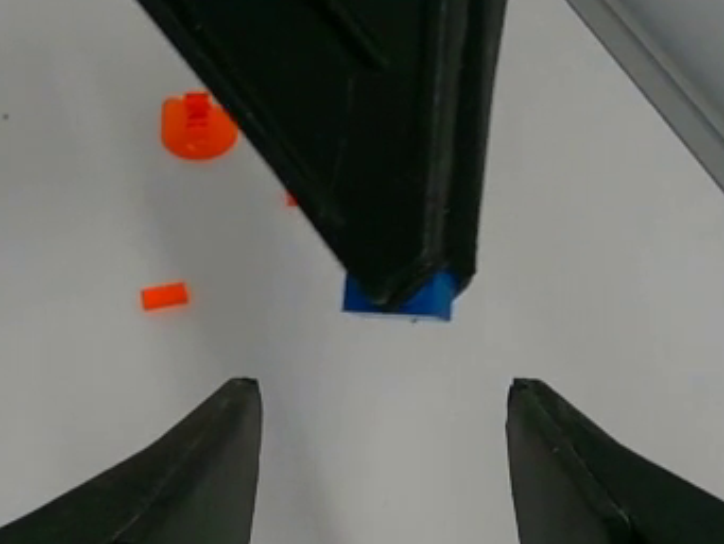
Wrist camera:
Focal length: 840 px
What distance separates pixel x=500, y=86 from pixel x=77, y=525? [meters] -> 0.522 meters
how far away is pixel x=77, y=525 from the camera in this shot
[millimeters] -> 86 millimeters
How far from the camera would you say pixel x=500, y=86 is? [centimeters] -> 57.0 centimeters
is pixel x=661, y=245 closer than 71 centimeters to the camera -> Yes
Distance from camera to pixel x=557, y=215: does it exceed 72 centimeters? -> No
